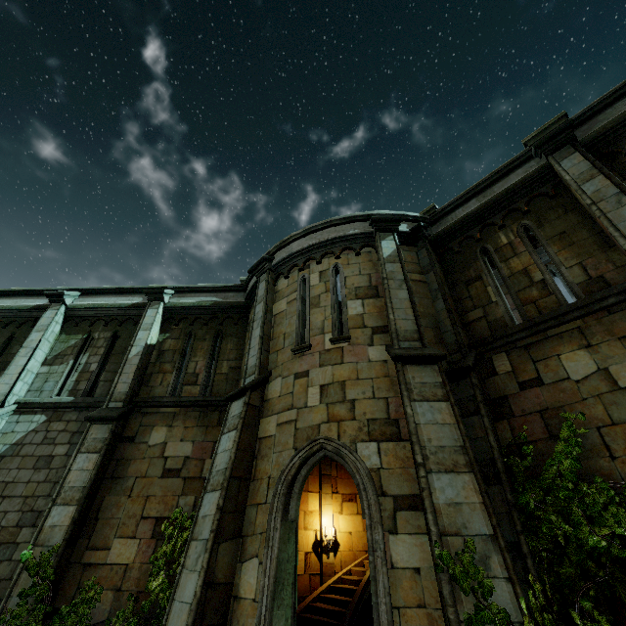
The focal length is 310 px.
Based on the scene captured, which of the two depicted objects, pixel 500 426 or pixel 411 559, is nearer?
pixel 411 559

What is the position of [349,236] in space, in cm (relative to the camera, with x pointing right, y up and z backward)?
(107, 224, -912)

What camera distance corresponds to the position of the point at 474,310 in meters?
7.41

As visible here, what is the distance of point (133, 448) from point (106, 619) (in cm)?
341

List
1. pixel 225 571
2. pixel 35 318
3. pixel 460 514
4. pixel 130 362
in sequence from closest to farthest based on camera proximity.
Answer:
pixel 460 514 < pixel 225 571 < pixel 130 362 < pixel 35 318

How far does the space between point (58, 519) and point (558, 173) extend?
13691 millimetres

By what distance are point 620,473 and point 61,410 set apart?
42.0ft

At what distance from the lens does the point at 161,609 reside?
239 inches

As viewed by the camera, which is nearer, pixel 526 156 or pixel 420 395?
pixel 420 395

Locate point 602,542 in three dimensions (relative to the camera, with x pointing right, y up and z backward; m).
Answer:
(3.64, -2.89, -3.94)

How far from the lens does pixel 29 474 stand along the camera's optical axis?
810 cm

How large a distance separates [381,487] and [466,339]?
3801mm

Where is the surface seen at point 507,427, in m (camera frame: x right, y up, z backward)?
(3.57, -2.11, -5.75)

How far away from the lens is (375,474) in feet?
17.6

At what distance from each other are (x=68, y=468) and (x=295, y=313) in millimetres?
6742

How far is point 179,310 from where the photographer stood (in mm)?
11344

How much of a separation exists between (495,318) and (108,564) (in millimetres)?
10077

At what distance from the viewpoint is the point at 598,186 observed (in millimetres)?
6121

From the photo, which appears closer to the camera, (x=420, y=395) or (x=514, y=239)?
(x=420, y=395)

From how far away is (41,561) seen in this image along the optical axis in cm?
625

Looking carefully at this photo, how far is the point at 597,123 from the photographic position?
23.0ft

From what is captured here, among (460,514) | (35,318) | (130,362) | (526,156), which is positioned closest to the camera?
(460,514)

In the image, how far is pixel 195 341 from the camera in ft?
35.2
